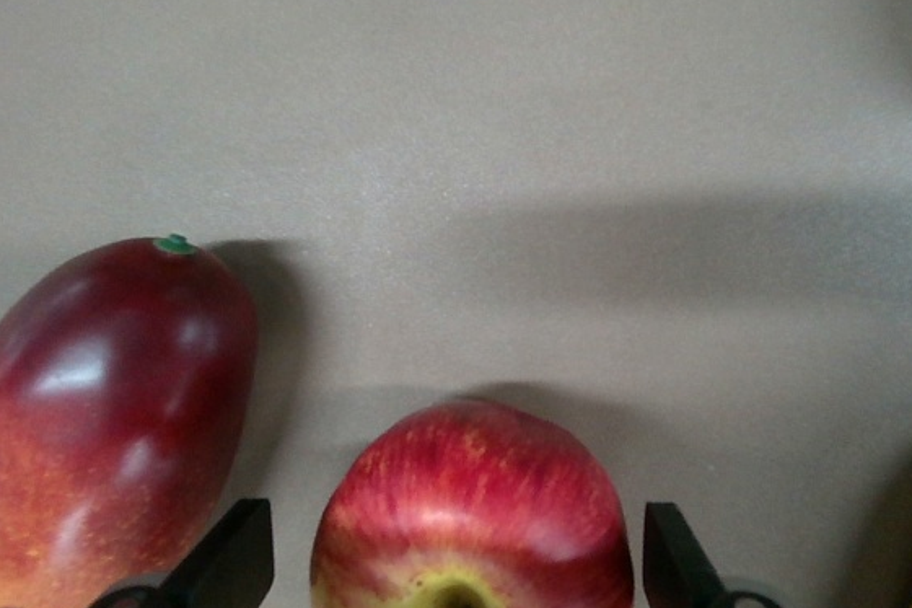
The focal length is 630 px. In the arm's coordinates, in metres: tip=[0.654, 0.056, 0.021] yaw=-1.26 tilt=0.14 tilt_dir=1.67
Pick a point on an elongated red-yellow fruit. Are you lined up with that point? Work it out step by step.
Elongated red-yellow fruit: pixel (103, 392)
Where the gripper would land: (457, 537)
Gap right in the picture ≈ -0.076 m
Gap up in the picture ≈ 0.043 m
Picture right, in the arm's axes = (cos(yaw), sin(yaw)) = (cos(-1.26), sin(-1.26)) = (0.306, -0.952)
Picture up, in the arm's axes = (-sin(yaw), cos(yaw)) = (0.952, 0.306)
Move = gap right × picture right + gap up × picture up = -0.076 × (0.306, -0.952) + 0.043 × (0.952, 0.306) = (0.018, 0.086) m
Target = tip + move = (0.654, 0.056) + (0.018, 0.086) = (0.672, 0.142) m
Length of the move = √(0.018² + 0.086²) = 0.088 m
Lined up (within 0.02 m)? 0.088 ≥ 0.02, so no
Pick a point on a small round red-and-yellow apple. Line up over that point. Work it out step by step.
Small round red-and-yellow apple: pixel (473, 541)
Where the gripper would land: (457, 537)
Gap right in the picture ≈ 0.011 m
Gap up in the picture ≈ 0.015 m
Picture right, in the arm's axes = (cos(yaw), sin(yaw)) = (cos(-1.26), sin(-1.26)) = (0.306, -0.952)
Picture up, in the arm's axes = (-sin(yaw), cos(yaw)) = (0.952, 0.306)
Move = gap right × picture right + gap up × picture up = 0.011 × (0.306, -0.952) + 0.015 × (0.952, 0.306) = (0.018, -0.006) m
Target = tip + move = (0.654, 0.056) + (0.018, -0.006) = (0.672, 0.050) m
Length of the move = √(0.018² + (-0.006)²) = 0.019 m
Lined up already (within 0.02 m)? 0.019 < 0.02, so yes
